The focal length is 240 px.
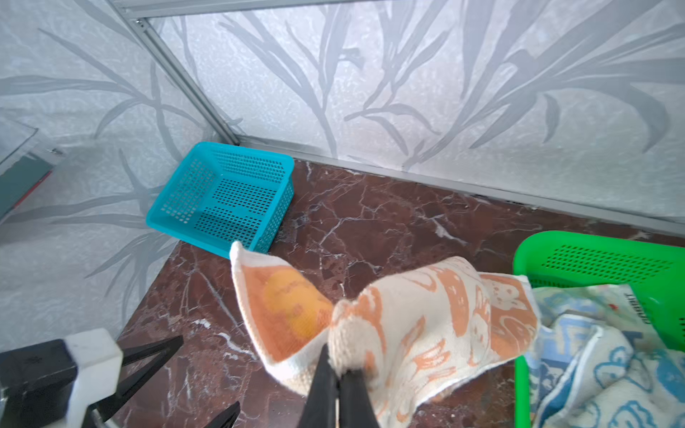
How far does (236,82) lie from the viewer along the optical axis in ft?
1.991

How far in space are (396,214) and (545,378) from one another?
0.356 metres

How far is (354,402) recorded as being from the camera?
0.064 metres

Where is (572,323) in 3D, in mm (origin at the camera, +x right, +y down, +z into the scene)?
(347, 154, 377)

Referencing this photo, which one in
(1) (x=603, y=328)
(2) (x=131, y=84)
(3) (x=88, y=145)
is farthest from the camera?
(2) (x=131, y=84)

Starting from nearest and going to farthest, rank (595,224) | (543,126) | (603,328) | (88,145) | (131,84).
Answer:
(603,328)
(543,126)
(595,224)
(88,145)
(131,84)

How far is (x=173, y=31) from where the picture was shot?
1.768 ft

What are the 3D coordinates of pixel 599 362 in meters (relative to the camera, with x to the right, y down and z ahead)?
(0.358, 0.193, 0.349)

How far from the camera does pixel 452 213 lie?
551 millimetres

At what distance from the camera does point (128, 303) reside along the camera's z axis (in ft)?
2.176

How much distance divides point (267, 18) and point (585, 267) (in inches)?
27.03

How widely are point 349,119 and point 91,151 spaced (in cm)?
58.7

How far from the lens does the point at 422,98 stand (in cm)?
46.0

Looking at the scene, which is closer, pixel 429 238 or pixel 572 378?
pixel 572 378

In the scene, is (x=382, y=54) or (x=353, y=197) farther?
(x=353, y=197)

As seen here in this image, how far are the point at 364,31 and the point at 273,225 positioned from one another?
0.413m

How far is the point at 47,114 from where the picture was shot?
17.96 inches

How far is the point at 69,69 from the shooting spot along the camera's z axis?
0.467 meters

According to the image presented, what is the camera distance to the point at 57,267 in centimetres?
51.6

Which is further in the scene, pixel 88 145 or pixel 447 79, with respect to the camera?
pixel 88 145

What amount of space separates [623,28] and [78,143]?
0.922 metres

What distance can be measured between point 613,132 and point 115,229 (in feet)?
3.378

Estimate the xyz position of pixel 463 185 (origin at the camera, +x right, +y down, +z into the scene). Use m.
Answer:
(0.283, -0.063, 0.581)
